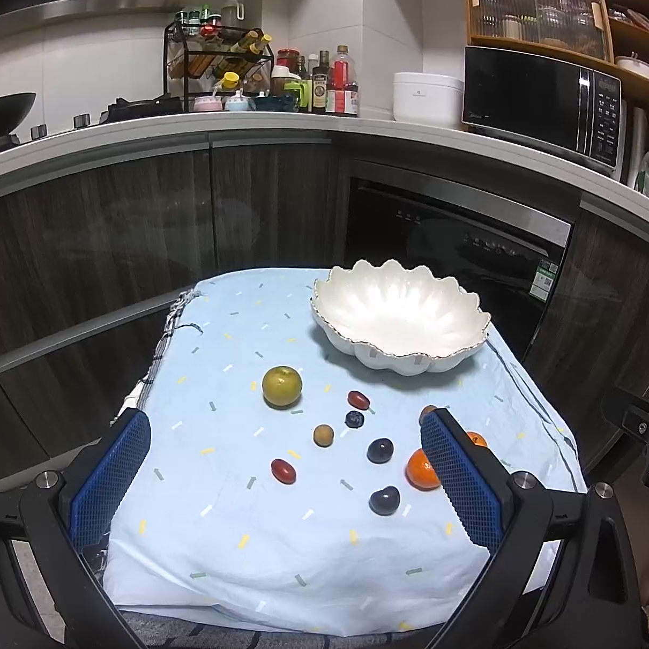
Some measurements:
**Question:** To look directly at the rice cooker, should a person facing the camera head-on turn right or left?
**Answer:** left

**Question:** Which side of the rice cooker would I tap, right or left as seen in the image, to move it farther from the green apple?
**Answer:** left

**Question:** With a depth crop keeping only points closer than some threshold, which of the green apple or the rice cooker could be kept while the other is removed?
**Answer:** the green apple

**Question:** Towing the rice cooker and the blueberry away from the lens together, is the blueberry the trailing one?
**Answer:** yes

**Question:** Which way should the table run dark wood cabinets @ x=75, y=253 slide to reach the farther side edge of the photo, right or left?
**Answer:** right

